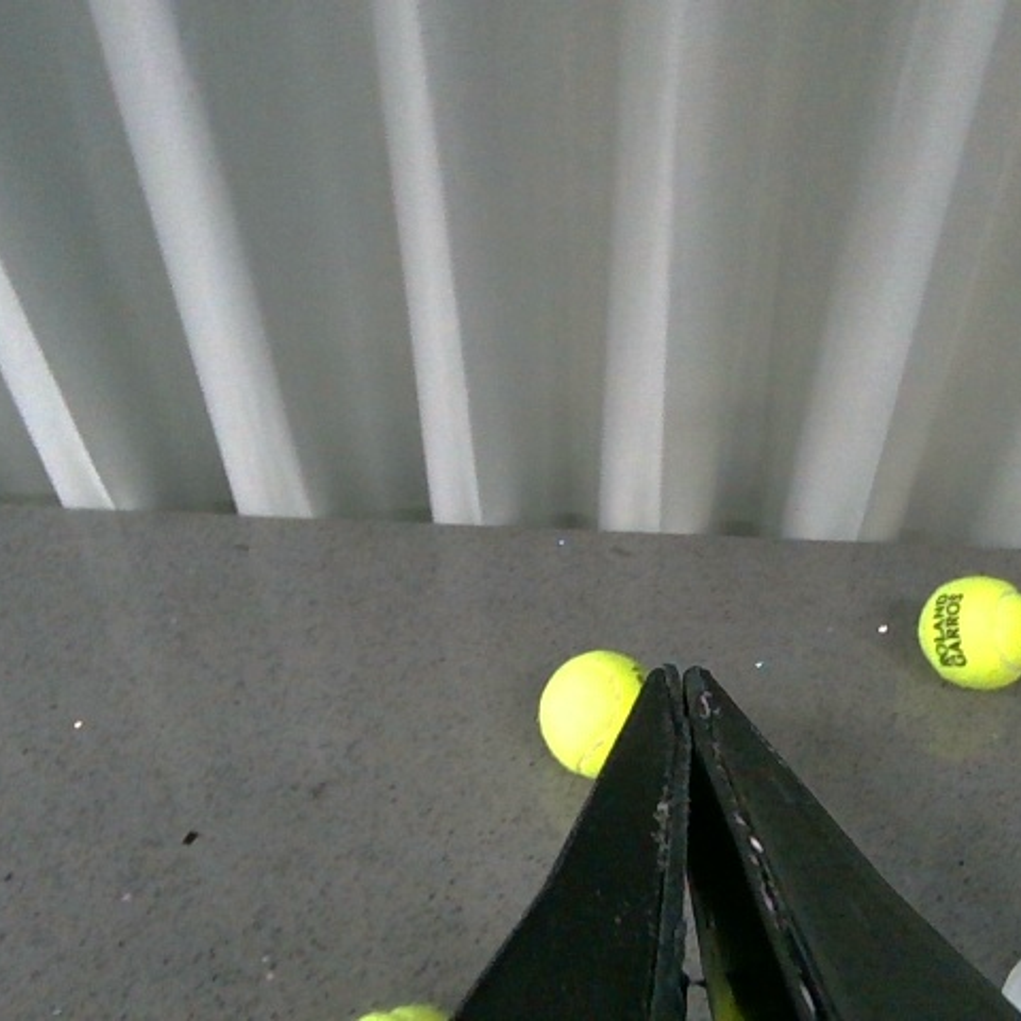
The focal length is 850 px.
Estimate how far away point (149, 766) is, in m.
0.468
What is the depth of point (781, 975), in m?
0.061
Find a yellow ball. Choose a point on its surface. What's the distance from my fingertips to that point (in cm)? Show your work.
Where the fingertips would meet: at (662, 701), depth ~ 10.2 cm
Yellow ball: at (979, 626), depth ~ 50.2 cm
Forward = object depth - fingertip depth = 50.2 - 10.2 = 40.0 cm
Right of the fingertips ~ 22.4 cm
Down from the fingertips ~ 4.0 cm
Distance = sqrt(forward**2 + right**2 + down**2) = sqrt(40.0**2 + 22.4**2 + 4.0**2) = 46.0 cm
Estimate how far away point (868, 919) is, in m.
0.063
